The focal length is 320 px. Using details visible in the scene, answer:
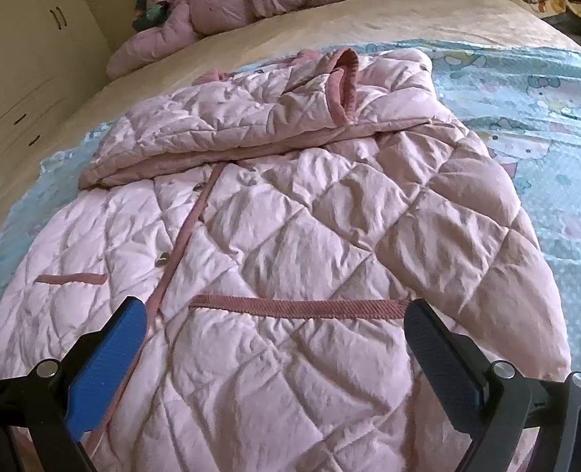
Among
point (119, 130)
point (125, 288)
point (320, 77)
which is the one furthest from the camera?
point (119, 130)

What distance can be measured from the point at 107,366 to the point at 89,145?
78.8 centimetres

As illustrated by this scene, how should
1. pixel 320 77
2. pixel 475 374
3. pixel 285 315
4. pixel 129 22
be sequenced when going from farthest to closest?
pixel 129 22, pixel 320 77, pixel 285 315, pixel 475 374

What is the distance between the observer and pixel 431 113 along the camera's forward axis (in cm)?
27.7

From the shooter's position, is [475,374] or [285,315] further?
[285,315]

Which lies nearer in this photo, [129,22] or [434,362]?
[434,362]

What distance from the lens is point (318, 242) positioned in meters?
0.22

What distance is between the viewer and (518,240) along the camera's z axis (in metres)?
0.16

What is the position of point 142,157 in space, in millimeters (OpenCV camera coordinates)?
(-179, -92, 348)

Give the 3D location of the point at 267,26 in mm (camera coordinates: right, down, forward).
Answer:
(-81, -787, 1019)

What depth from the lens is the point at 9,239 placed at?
0.48 m

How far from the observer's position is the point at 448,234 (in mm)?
182

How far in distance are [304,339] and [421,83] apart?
296 millimetres

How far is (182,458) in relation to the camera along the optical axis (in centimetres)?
13.2

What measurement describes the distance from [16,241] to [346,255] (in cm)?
63.3

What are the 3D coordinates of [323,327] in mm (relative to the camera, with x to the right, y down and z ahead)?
(19, 51, 172)

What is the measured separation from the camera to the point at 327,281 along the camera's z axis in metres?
0.20

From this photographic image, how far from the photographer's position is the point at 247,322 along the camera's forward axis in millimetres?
187

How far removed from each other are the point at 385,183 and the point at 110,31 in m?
3.10

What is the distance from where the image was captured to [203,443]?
137 mm

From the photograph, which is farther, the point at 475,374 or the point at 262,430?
the point at 262,430

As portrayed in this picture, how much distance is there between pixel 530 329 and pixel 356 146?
22.4 cm

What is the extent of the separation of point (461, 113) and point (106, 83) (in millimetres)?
2995
